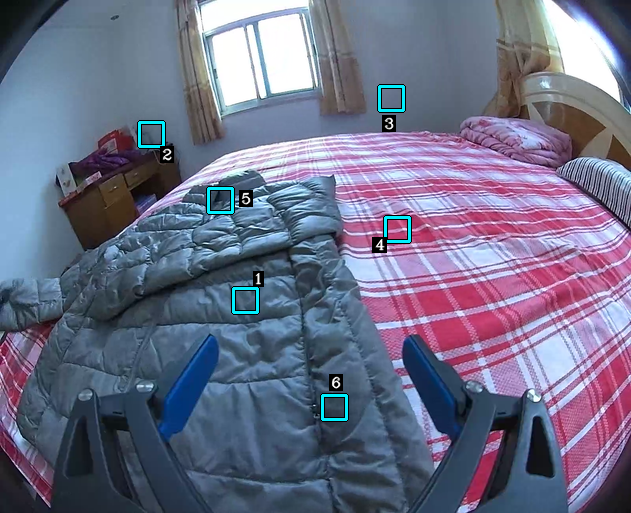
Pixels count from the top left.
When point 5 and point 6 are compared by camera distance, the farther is point 5.
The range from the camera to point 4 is 334 millimeters.
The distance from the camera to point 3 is 1688 millimeters.
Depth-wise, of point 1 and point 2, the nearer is point 1.
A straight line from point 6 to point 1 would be 134 millimeters long.
